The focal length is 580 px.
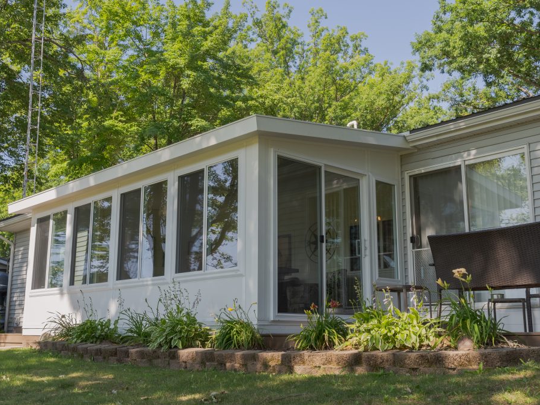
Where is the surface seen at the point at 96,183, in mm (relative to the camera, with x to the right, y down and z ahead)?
(-2686, -288, 8928)

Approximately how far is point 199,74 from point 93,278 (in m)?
9.33

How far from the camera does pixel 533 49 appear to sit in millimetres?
15670

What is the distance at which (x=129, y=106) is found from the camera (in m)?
19.3

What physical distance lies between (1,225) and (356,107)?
12.6m

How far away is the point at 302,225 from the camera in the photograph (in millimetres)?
6806

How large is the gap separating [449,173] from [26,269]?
1059cm

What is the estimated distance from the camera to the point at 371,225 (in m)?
7.65

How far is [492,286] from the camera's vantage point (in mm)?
5332

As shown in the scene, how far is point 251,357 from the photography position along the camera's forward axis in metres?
5.12

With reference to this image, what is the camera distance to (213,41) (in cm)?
1797

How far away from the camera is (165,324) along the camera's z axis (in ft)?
21.3

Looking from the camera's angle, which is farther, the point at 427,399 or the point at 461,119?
the point at 461,119

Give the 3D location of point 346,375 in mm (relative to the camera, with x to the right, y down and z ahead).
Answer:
(566, 1279, 4326)

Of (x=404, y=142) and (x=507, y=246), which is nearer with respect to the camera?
(x=507, y=246)

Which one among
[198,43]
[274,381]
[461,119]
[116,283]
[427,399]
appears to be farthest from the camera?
[198,43]

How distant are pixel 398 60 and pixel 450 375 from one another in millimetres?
20360

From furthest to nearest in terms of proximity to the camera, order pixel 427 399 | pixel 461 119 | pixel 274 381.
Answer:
pixel 461 119, pixel 274 381, pixel 427 399

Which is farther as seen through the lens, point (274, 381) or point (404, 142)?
point (404, 142)

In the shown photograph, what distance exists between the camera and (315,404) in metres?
3.43

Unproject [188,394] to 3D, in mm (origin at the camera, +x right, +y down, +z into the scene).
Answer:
(-585, 1371, 4142)

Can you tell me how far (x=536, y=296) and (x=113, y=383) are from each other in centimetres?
383

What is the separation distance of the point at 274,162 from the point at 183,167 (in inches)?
62.6
